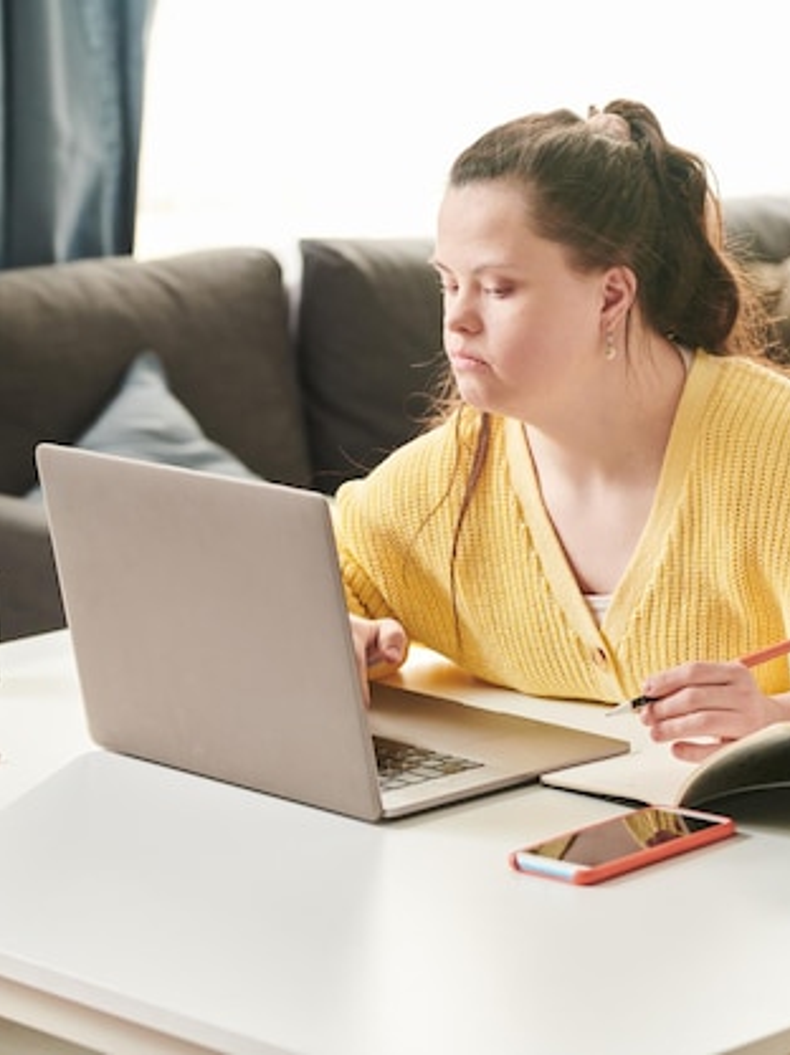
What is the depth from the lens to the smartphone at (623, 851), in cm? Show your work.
Opposite edges: (510, 863), (735, 827)
True size across the line of sight ≈ 14.2 cm
Apparent size = √((735 − 510)² + (863 − 827)²) = 228 px
Focal length ≈ 2490 px
Depth = focal length × true size ÷ apparent size = 2490 × 14.2 ÷ 228 = 155.1 cm
